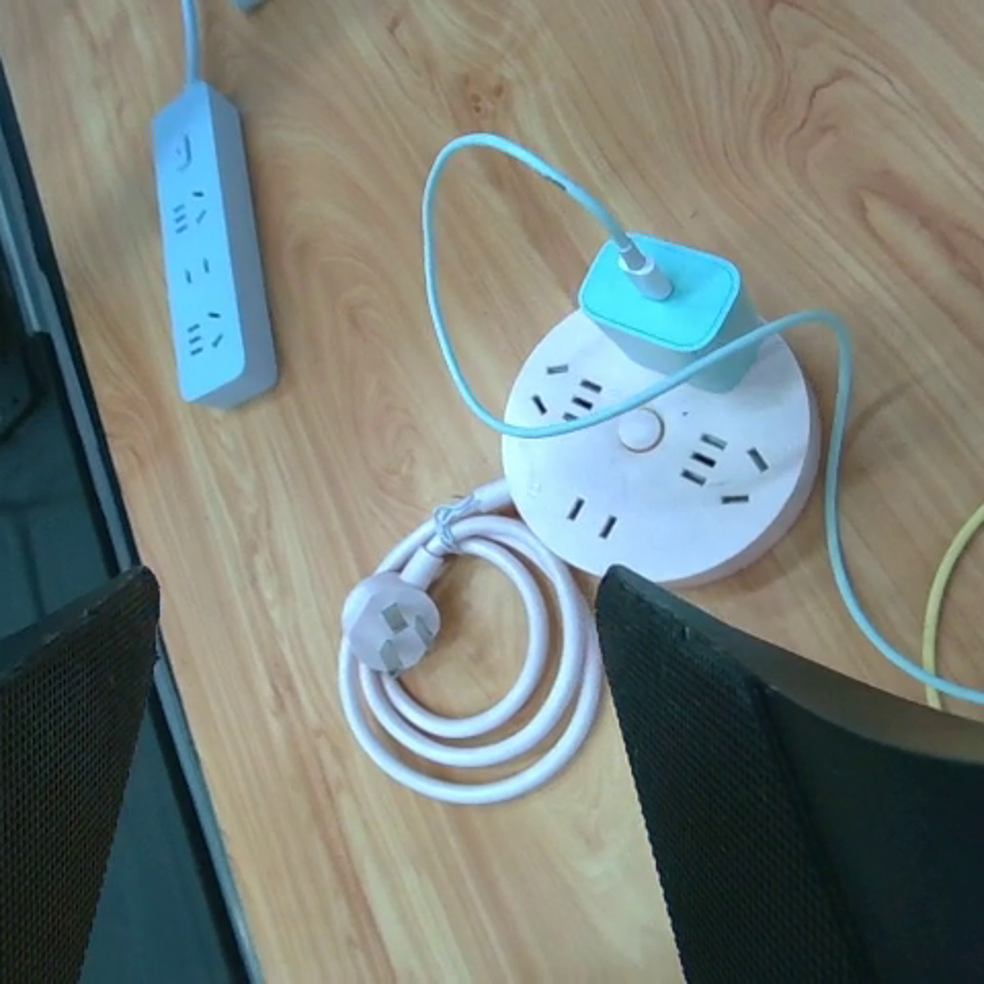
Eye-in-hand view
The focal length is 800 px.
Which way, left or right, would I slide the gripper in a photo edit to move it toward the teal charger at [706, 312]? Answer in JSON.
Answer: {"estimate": "right"}
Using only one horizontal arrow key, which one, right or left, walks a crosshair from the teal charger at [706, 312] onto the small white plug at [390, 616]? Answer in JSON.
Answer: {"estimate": "left"}
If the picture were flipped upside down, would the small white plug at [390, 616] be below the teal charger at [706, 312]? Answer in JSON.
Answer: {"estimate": "no"}
